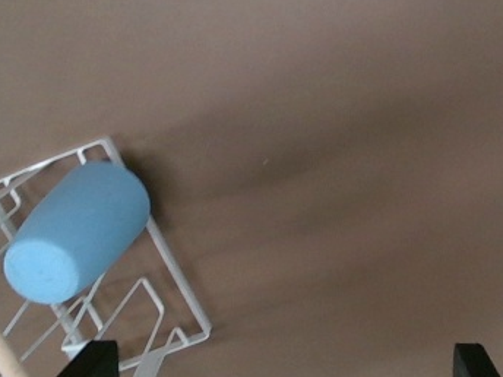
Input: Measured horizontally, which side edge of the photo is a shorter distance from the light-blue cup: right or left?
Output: left
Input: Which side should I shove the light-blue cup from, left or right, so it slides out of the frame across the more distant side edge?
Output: left
